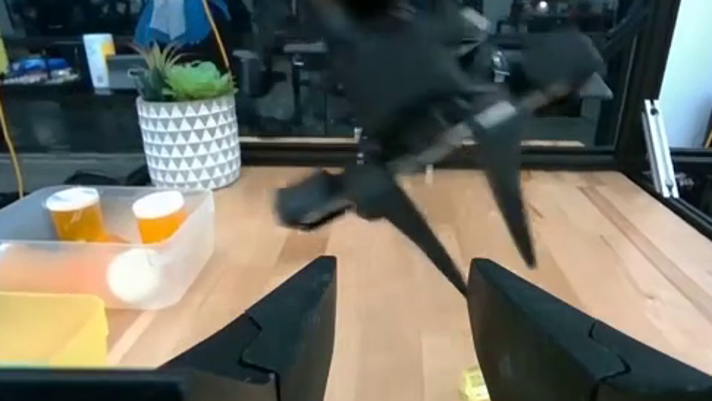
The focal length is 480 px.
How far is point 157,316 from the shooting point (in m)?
0.397

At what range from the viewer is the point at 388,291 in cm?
43.2

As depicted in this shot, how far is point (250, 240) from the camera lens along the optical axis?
52.7 centimetres

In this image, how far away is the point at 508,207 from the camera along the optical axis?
0.248 meters

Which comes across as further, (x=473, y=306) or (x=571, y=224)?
(x=571, y=224)

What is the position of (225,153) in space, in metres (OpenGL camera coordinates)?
(-0.185, 0.067, -0.676)

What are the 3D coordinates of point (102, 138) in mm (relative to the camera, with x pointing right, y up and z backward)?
(-1655, 402, -3094)

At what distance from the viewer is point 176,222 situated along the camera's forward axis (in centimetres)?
44.6

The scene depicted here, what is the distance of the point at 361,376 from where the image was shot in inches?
13.14

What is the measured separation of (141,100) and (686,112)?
3.466 meters

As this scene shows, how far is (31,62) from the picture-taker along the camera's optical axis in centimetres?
226.6

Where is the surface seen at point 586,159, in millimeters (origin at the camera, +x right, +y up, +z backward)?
(364, 65, -743)

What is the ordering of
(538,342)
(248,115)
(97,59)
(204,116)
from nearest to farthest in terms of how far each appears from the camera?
(538,342), (204,116), (97,59), (248,115)

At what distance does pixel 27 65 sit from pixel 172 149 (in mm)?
2120

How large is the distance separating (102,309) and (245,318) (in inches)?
10.64

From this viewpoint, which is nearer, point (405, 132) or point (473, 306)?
point (473, 306)

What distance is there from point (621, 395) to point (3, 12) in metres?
4.064

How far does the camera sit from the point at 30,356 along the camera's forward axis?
0.328 meters

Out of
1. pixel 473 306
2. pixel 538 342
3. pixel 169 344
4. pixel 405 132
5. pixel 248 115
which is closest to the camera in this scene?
pixel 538 342

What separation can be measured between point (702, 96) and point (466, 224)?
10.776 feet

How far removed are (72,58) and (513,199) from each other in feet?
8.361

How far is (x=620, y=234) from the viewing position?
536 mm

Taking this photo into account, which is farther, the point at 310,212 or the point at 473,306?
the point at 310,212
